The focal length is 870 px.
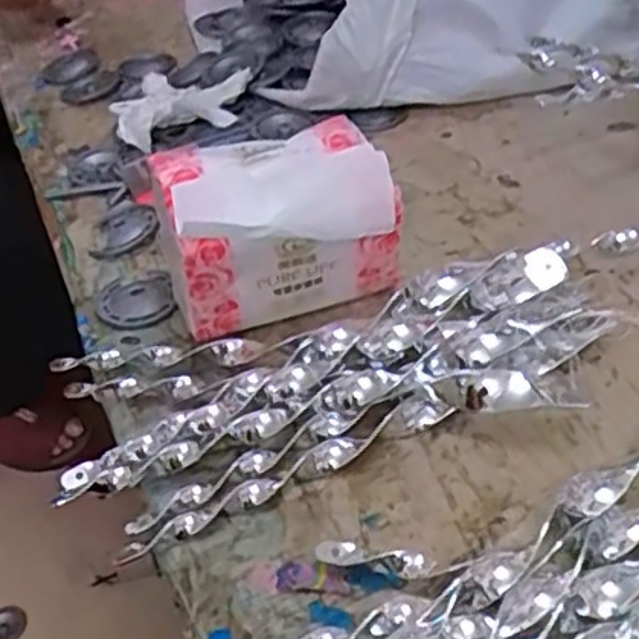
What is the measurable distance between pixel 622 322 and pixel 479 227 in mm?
140

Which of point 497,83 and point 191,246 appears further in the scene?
point 497,83

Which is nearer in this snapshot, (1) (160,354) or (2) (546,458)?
(2) (546,458)

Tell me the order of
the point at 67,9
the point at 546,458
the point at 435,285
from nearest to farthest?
the point at 546,458 → the point at 435,285 → the point at 67,9

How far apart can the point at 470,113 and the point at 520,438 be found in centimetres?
37.6

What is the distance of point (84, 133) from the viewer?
789mm

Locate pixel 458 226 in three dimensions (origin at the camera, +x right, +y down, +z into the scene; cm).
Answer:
(9.8, -6.5, 61.2)

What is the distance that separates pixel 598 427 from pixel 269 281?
0.664 ft

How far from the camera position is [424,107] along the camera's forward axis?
29.78 inches

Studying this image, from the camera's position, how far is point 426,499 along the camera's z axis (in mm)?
427

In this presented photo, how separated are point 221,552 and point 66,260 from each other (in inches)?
12.10

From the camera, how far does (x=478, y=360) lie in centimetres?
45.4

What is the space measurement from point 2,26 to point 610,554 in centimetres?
99.1

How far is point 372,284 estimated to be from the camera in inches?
21.53

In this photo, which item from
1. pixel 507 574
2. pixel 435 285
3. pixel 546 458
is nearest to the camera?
pixel 507 574

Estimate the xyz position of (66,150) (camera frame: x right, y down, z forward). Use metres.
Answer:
(-0.227, -0.152, 0.778)

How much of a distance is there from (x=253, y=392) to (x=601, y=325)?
0.670 ft

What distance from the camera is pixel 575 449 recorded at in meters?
0.445

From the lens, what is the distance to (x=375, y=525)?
41.9cm

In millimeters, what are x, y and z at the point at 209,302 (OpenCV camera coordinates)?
(-65, -10, 510)

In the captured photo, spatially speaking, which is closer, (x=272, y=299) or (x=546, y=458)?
(x=546, y=458)

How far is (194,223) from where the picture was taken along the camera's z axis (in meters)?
0.460

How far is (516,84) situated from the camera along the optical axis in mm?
737
